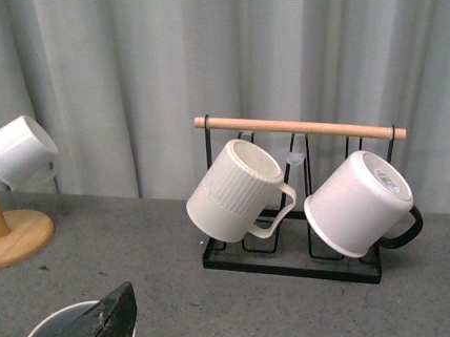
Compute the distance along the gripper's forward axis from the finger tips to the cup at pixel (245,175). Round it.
32 cm forward.
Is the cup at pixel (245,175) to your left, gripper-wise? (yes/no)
yes
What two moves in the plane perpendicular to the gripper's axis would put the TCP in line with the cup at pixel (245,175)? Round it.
3 cm left; 13 cm down.
